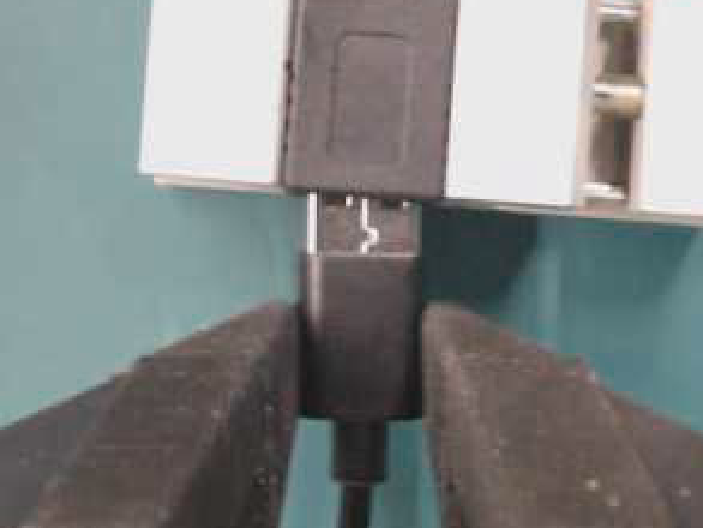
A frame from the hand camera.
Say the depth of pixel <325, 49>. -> approx. 15.4 centimeters
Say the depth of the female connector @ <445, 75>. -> approx. 15.3 centimeters
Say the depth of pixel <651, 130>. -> approx. 15.5 centimeters
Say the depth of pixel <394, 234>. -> approx. 16.9 centimeters
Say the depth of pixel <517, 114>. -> approx. 15.3 centimeters
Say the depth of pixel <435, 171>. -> approx. 16.0 centimeters
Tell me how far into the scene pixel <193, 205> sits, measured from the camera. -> approx. 17.6 centimeters
